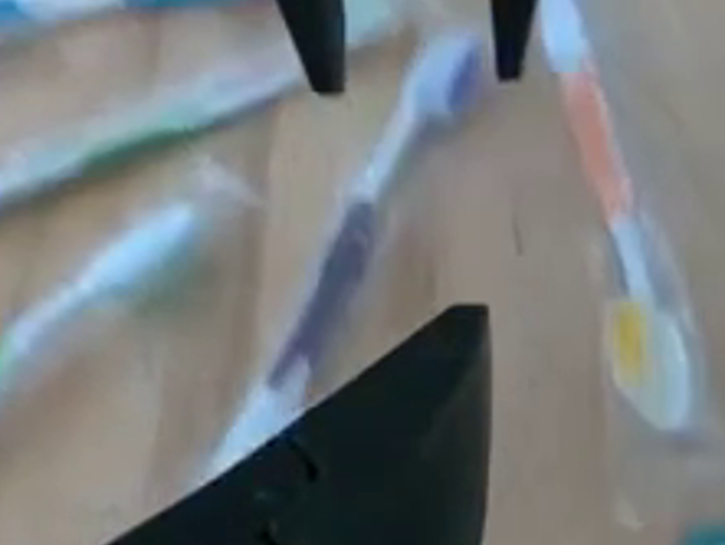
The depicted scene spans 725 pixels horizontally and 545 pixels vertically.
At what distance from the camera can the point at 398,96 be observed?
320mm

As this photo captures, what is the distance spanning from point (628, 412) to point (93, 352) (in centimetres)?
14.2

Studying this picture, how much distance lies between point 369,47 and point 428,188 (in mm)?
72

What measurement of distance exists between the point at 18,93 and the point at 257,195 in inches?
4.92

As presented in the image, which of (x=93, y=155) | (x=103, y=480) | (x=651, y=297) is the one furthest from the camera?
(x=93, y=155)

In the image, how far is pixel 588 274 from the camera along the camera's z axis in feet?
0.829

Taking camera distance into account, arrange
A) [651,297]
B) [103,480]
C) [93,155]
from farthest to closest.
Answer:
[93,155]
[103,480]
[651,297]

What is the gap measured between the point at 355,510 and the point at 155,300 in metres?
0.237

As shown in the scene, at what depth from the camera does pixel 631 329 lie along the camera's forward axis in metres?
0.238

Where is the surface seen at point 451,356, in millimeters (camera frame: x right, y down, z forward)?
(8, 7, 92)

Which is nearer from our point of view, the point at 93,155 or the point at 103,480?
the point at 103,480

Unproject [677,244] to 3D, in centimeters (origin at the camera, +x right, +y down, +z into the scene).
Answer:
(7.6, -0.7, 24.9)

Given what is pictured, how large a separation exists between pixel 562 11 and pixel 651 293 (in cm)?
11.6

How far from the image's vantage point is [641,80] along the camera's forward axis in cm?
28.9

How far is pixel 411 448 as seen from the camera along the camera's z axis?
74mm

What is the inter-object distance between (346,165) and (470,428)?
221 millimetres

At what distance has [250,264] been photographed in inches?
11.61

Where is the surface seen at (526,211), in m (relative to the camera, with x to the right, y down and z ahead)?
(0.043, -0.016, 0.273)

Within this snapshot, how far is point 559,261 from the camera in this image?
259 millimetres

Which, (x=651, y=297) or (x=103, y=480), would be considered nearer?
(x=651, y=297)

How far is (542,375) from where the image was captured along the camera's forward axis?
0.239 m

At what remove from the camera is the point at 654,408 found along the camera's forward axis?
22.4cm
